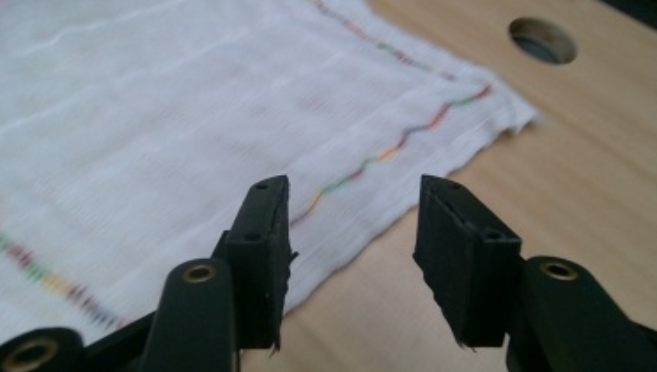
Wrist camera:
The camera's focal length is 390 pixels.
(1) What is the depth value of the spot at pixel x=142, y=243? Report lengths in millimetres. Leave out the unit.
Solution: 178
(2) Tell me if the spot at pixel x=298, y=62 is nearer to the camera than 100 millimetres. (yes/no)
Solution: no
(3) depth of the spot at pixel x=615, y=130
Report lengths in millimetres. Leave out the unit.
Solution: 250
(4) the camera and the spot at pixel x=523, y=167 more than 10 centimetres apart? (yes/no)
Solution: yes
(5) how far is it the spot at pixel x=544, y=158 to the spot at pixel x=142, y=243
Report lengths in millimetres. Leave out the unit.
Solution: 226
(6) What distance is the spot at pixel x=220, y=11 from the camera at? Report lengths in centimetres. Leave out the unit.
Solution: 26
